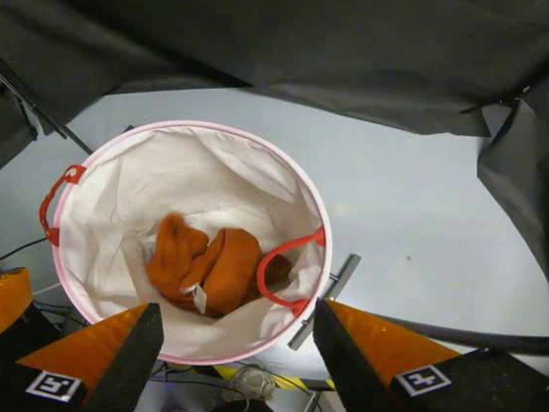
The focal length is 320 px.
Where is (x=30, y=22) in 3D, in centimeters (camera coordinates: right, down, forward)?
(-68.1, -57.7, 53.9)

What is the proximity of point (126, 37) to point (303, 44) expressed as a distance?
1.685 ft

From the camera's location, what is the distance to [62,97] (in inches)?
36.44

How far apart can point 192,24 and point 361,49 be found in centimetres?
45.3

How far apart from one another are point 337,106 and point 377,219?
464mm

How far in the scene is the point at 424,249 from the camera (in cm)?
105.9

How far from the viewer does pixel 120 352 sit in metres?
0.10

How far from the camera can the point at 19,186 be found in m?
0.96

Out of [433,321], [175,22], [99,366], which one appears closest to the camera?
[99,366]

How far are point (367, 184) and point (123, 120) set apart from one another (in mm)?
928

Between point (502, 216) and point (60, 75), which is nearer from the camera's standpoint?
point (60, 75)

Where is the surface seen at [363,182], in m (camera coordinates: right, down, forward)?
(0.319, -0.088, 1.095)

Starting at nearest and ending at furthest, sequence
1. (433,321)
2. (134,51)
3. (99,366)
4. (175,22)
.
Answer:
(99,366) < (175,22) < (134,51) < (433,321)

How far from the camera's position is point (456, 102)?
951 millimetres

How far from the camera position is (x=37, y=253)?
34.38 inches

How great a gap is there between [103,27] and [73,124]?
0.53 m

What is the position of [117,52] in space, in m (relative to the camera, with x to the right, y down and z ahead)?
(-0.494, -0.552, 0.805)

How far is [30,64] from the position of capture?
70.1 cm

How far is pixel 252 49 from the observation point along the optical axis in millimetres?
762

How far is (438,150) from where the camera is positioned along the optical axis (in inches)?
44.54

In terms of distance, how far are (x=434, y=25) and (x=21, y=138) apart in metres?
1.55

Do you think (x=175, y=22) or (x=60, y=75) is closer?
(x=175, y=22)
